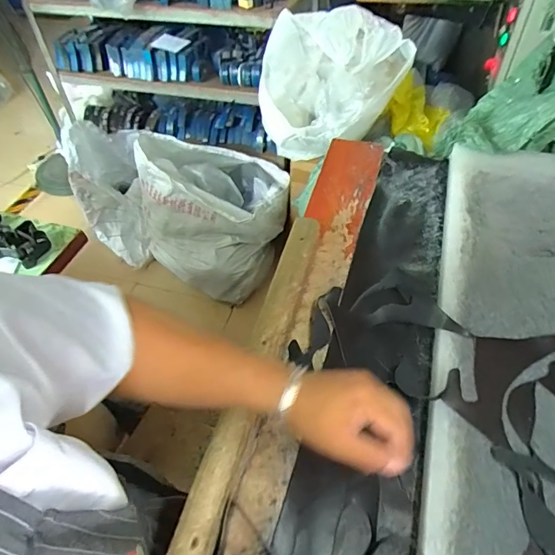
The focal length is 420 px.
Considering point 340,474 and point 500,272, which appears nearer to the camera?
point 340,474

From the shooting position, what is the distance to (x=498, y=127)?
81.6 cm

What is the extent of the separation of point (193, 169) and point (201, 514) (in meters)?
1.42

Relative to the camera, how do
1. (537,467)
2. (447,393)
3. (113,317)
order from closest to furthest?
1. (113,317)
2. (537,467)
3. (447,393)

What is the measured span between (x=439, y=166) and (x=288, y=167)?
100.1cm

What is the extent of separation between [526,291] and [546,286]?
3.3 cm

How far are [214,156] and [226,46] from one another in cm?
45.4

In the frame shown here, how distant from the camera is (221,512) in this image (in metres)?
0.43

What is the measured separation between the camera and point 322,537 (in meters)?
0.45

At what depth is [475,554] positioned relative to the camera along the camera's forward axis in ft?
1.33

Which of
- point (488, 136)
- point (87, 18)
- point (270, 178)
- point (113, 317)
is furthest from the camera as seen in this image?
point (270, 178)

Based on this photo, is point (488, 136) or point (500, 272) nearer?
point (500, 272)

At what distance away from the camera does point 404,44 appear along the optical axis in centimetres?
141.4

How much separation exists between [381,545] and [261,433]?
0.553ft

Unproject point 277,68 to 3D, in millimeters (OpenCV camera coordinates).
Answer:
(1, -667, 1353)

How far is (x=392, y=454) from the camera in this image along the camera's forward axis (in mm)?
369

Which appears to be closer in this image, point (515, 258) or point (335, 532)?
point (335, 532)

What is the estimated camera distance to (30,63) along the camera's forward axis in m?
1.61

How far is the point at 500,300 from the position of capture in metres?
0.59

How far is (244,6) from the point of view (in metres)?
1.41

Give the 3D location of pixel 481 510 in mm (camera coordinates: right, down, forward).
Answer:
(205, 235, 428)

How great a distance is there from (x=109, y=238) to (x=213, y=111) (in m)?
0.72

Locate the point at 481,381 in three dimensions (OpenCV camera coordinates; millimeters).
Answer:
(248, 127, 516)
